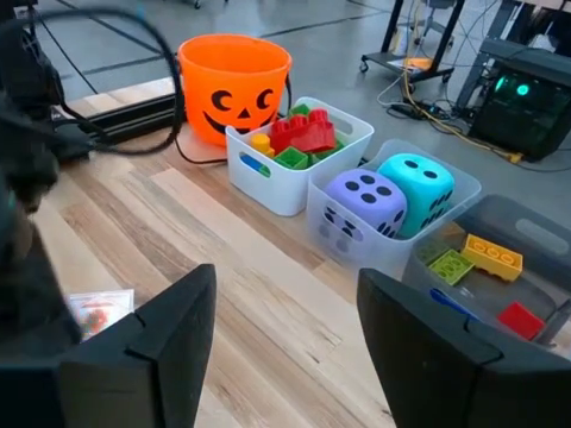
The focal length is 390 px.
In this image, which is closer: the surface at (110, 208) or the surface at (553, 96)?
surface at (110, 208)
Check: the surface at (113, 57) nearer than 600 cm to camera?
Yes.
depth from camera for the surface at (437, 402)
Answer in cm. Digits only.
7.1
